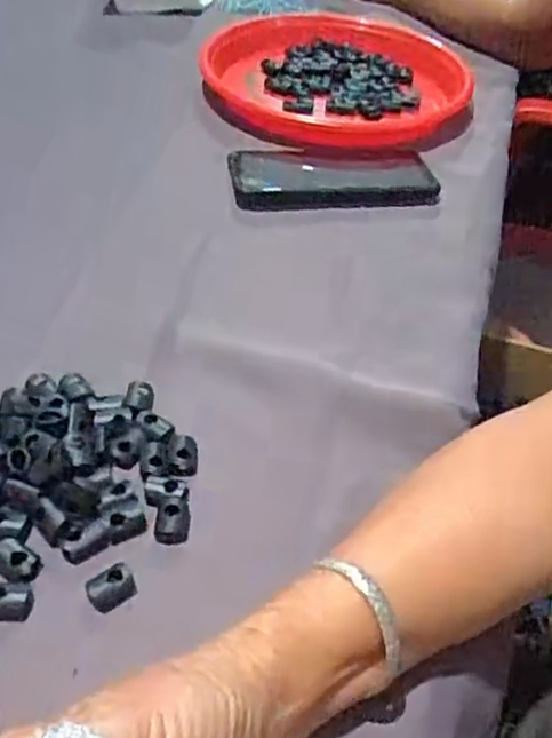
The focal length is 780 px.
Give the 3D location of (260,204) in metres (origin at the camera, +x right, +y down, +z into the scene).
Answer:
(-0.012, -0.125, 0.586)

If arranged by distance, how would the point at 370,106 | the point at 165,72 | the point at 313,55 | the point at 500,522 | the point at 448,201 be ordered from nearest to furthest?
1. the point at 500,522
2. the point at 448,201
3. the point at 370,106
4. the point at 313,55
5. the point at 165,72

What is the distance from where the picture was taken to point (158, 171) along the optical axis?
1.125 m

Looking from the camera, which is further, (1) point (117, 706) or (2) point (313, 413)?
(2) point (313, 413)

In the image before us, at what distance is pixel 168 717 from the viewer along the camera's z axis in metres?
0.237

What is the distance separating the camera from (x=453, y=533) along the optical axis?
321 mm

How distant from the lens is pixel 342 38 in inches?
31.75

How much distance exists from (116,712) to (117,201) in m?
1.047

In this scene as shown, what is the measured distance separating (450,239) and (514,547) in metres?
0.314

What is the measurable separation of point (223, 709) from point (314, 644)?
49mm

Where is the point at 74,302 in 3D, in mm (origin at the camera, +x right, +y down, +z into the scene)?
(-333, -112, 1316)

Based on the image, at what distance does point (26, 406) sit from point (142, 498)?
0.084 meters

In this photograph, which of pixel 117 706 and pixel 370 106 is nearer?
pixel 117 706

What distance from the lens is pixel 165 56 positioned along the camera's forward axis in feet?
3.012

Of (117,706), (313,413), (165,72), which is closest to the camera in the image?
(117,706)

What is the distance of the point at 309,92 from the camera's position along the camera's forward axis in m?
0.715

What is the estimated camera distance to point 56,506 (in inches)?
15.11

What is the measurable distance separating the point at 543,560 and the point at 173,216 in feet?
3.147

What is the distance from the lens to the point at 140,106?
1.022 metres

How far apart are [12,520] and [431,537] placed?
197mm

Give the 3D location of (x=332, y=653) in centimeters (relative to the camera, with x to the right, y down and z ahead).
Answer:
(2.1, 10.4, 29.2)

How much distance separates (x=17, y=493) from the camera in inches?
15.14

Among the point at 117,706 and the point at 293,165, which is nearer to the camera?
the point at 117,706
